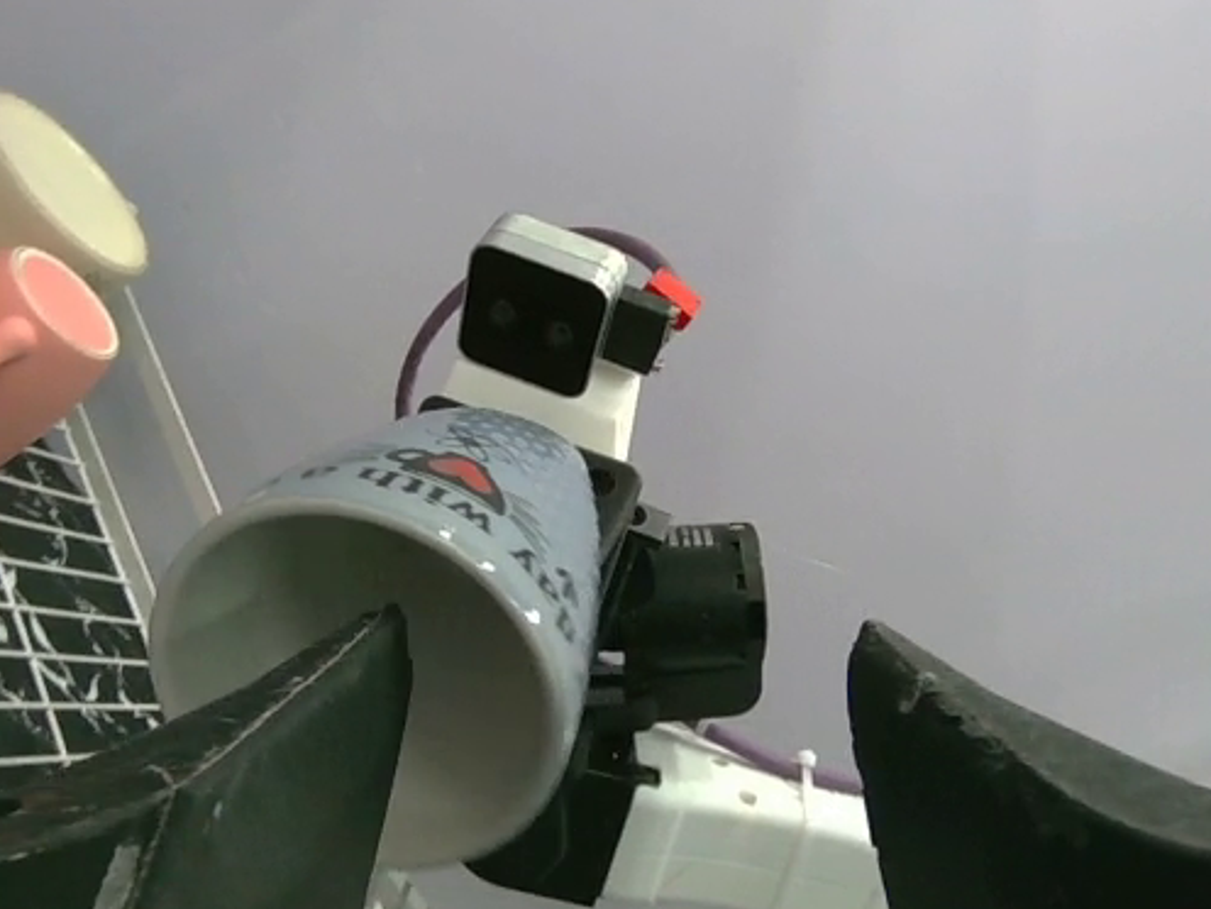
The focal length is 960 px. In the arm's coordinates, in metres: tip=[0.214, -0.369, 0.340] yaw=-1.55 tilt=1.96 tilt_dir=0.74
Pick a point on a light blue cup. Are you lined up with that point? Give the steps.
Light blue cup: at (452, 516)
Where the gripper would land if it went straight down: (564, 678)
Offset right in the image ≈ -0.030 m
Offset up in the image ≈ -0.002 m
Image right, in the arm's axes = (cos(yaw), sin(yaw)) = (cos(-1.55), sin(-1.55)) = (0.021, -1.000)
Image up, in the arm's axes = (-sin(yaw), cos(yaw)) = (1.000, 0.021)
Move = offset right * image right + offset up * image up = -0.030 * (0.021, -1.000) + (-0.002) * (1.000, 0.021) = (-0.003, 0.030) m
New position = tip + move = (0.214, -0.369) + (-0.003, 0.030) = (0.211, -0.339) m
Length of the move = sqrt((-0.003)^2 + 0.030^2) = 0.030 m
Lined up (within 0.02 m)? 0.030 >= 0.02, so no
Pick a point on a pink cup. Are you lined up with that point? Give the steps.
Pink cup: at (25, 345)
Where the gripper would land if it went straight down: (564, 678)
Offset right in the image ≈ -0.196 m
Offset up in the image ≈ 0.250 m
Image right, in the arm's axes = (cos(yaw), sin(yaw)) = (cos(-1.55), sin(-1.55)) = (0.021, -1.000)
Image up, in the arm's axes = (-sin(yaw), cos(yaw)) = (1.000, 0.021)
Move = offset right * image right + offset up * image up = -0.196 * (0.021, -1.000) + 0.250 * (1.000, 0.021) = (0.246, 0.201) m
New position = tip + move = (0.214, -0.369) + (0.246, 0.201) = (0.460, -0.168) m
Length of the move = sqrt(0.246^2 + 0.201^2) = 0.318 m
Lined up (within 0.02 m)? 0.318 >= 0.02, so no
